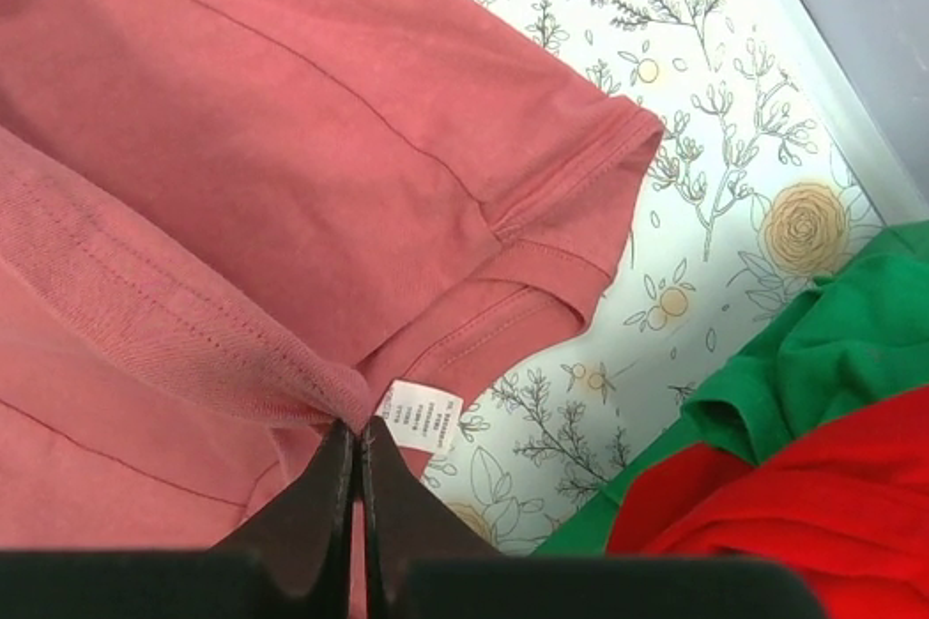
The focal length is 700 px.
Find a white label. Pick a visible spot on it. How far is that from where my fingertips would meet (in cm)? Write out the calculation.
Where the fingertips would meet: pixel (358, 431), depth ≈ 14.9 cm
White label: pixel (422, 414), depth ≈ 27.4 cm
Ahead = object depth − fingertip depth = 27.4 − 14.9 = 12.5 cm
Right of the fingertips ≈ 2.4 cm
Down from the fingertips ≈ 0.9 cm
Distance = √(ahead² + right² + down²) = √(12.5² + 2.4² + 0.9²) = 12.8 cm
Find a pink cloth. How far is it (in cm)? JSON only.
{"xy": [161, 183], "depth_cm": 25.2}
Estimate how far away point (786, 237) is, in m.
0.291
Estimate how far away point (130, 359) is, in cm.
15.8
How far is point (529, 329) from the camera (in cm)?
27.8
